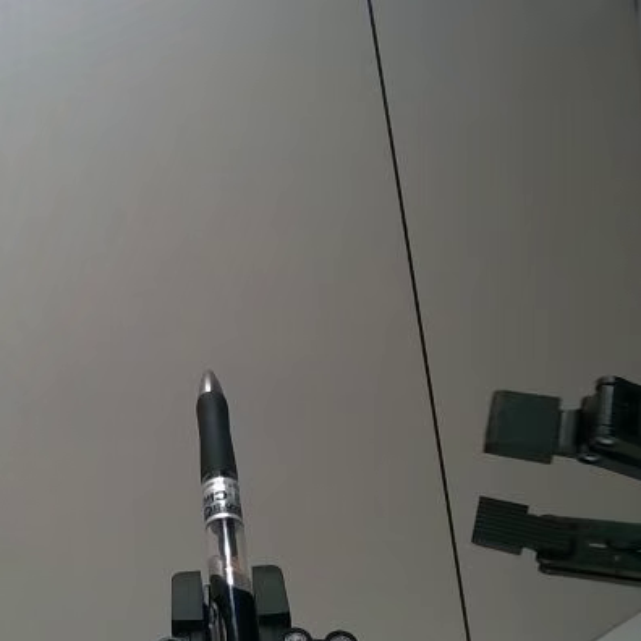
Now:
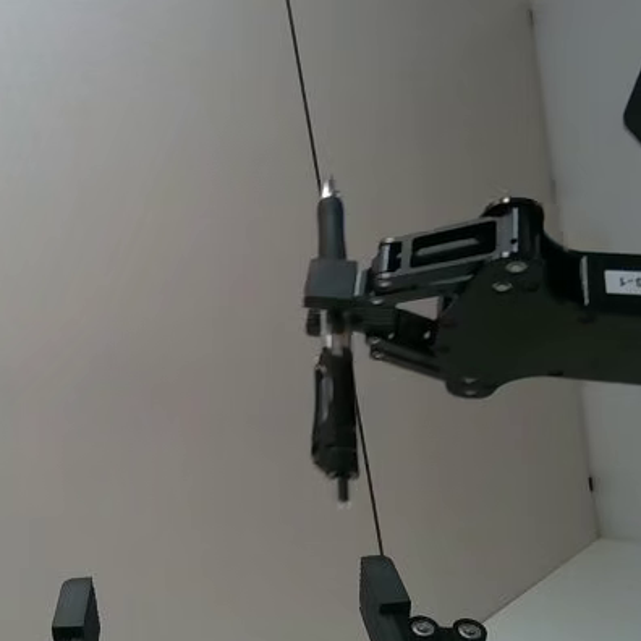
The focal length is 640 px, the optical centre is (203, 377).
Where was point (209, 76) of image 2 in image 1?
[285, 64]
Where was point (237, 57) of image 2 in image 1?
[314, 44]
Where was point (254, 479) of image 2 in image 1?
[314, 485]
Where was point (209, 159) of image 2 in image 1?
[281, 151]
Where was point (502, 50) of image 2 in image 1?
[606, 34]
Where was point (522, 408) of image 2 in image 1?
hidden
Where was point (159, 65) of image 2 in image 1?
[233, 53]
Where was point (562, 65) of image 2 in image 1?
out of view
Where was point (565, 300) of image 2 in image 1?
moved
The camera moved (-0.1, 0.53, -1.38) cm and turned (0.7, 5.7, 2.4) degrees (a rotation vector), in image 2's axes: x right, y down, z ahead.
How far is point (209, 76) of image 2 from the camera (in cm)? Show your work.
Same point in image 1: (285, 64)
Lens distortion: small
Corrected for the turn = (285, 64) rotated by (-0.7, -5.7, -2.4) degrees = (208, 74)
Disparity in y = 74 - 76 = -2 px, too small to triangulate
Estimated depth ~ 49.1 cm
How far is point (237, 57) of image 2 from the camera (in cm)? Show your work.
Same point in image 1: (314, 44)
Lens distortion: small
Corrected for the turn = (314, 44) rotated by (-0.7, -5.7, -2.4) degrees = (235, 55)
Disparity in x = 235 - 237 = -2 px, too small to triangulate
Estimated depth ~ 50.8 cm
